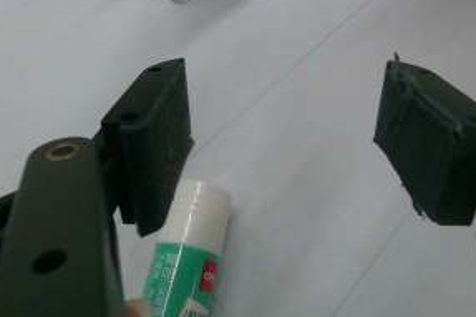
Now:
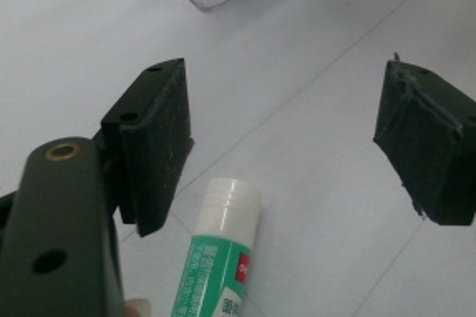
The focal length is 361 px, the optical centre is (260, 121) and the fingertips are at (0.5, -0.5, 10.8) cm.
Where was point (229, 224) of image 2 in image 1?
[194, 231]
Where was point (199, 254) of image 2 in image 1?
[161, 263]
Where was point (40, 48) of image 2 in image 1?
[7, 48]
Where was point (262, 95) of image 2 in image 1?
[237, 88]
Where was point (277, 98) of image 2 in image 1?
[253, 91]
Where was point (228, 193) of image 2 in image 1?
[193, 197]
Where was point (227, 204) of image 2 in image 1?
[192, 208]
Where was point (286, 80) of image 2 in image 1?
[262, 72]
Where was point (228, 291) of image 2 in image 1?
[191, 302]
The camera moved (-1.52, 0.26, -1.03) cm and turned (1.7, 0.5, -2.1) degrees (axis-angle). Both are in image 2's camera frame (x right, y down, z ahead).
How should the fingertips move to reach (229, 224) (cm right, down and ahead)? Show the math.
Match in image 1: (194, 231)
Lens distortion: small
Without the rotation = (194, 231) rotated by (-1.7, -0.5, 2.1) degrees = (186, 240)
Parallax in x = 186 - 229 = -43 px
Pixels from centre = 186 - 260 = -74 px
Depth = (focal length * move right - pixels from centre * move ahead) / parallax = (361 * (-1.52) - (-74) * (-1.03)) / (-43) = (-548.72 - 76.22) / (-43) = -624.94 / (-43) = 14.5 cm
Right of the camera = (x - centre x) * depth / focal length = (229 - 260) * 14.5 / 361 = -1.2 cm
Down from the camera = (y - centre y) * depth / focal length = (224 - 121) * 14.5 / 361 = 4.1 cm
Offset = (right, down, depth) - fingertips = (-1.2, 4.1, 14.5) - (0.5, -0.5, 10.8) = (-1.7, 4.6, 3.7) cm
Between the fingers? no
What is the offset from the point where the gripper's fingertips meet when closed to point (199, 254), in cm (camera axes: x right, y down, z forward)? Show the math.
Match in image 1: (161, 263)
Lens distortion: small
Without the rotation = (161, 263) rotated by (-1.7, -0.5, 2.1) degrees = (151, 272)
Parallax in x = 151 - 199 = -48 px
Pixels from centre = 151 - 260 = -109 px
Depth = (focal length * move right - pixels from centre * move ahead) / parallax = (361 * (-1.52) - (-109) * (-1.03)) / (-48) = (-548.72 - 112.27) / (-48) = -660.99 / (-48) = 13.8 cm
Right of the camera = (x - centre x) * depth / focal length = (199 - 260) * 13.8 / 361 = -2.3 cm
Down from the camera = (y - centre y) * depth / focal length = (254 - 121) * 13.8 / 361 = 5.1 cm
Offset = (right, down, depth) - fingertips = (-2.3, 5.1, 13.8) - (0.5, -0.5, 10.8) = (-2.8, 5.6, 3.0) cm
Between the fingers? no
